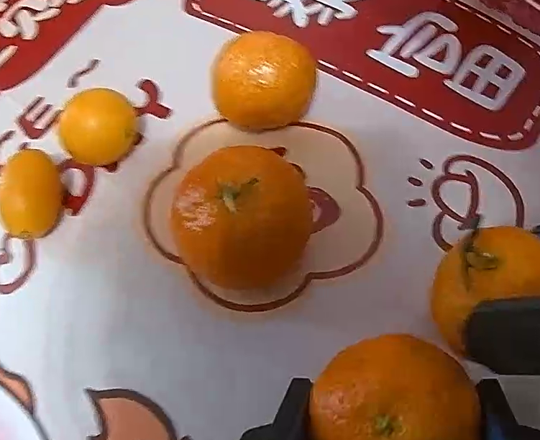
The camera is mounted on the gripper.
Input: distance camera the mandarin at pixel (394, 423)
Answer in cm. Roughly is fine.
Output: Estimated at 8cm.
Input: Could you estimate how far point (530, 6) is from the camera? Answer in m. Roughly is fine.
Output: That's 0.12m.
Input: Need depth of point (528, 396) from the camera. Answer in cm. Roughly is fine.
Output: Its depth is about 12cm.
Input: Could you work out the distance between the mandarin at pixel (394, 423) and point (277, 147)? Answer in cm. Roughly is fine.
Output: I get 12cm.
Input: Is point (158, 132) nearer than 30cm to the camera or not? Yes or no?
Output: yes
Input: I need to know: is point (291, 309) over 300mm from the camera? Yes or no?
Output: no
